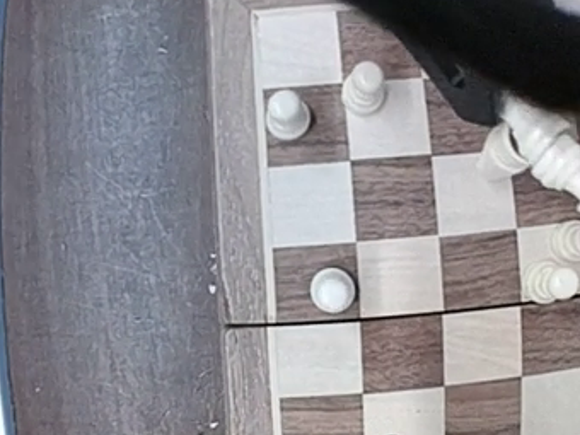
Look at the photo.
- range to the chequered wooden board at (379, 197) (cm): 20.9
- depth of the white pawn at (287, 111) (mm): 195
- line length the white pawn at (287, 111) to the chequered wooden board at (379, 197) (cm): 4.8
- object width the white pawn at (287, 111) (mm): 16
